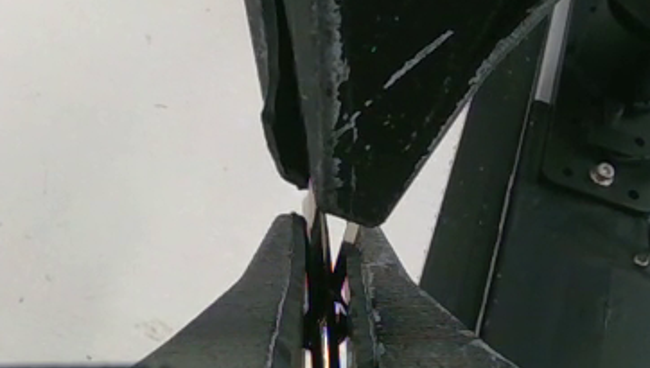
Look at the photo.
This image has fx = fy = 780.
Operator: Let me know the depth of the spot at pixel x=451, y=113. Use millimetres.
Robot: 110
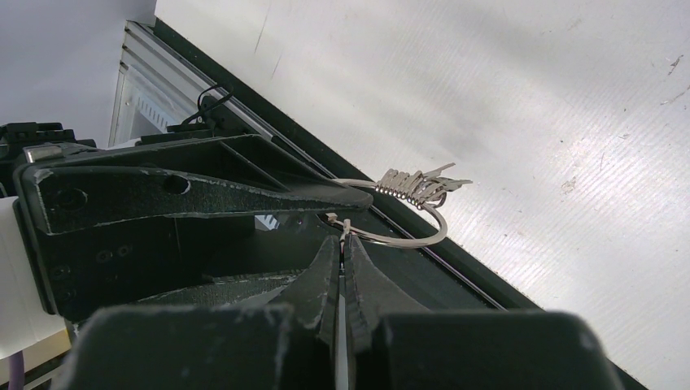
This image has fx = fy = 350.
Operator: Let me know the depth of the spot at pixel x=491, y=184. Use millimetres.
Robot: 356
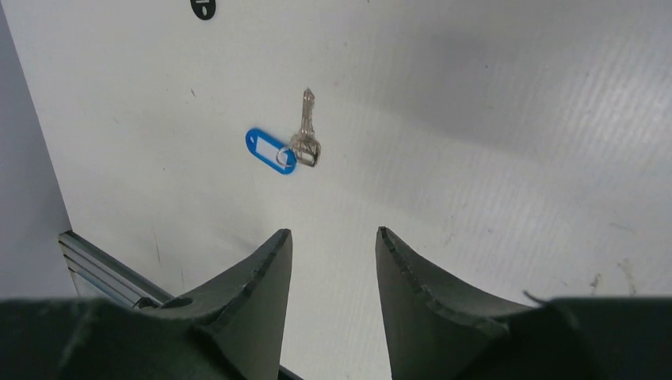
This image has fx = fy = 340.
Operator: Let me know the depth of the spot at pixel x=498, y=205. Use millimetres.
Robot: 195
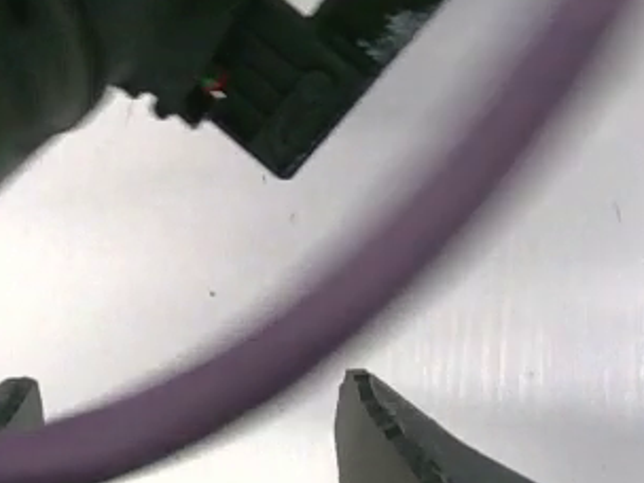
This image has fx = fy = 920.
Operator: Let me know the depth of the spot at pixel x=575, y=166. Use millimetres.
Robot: 304
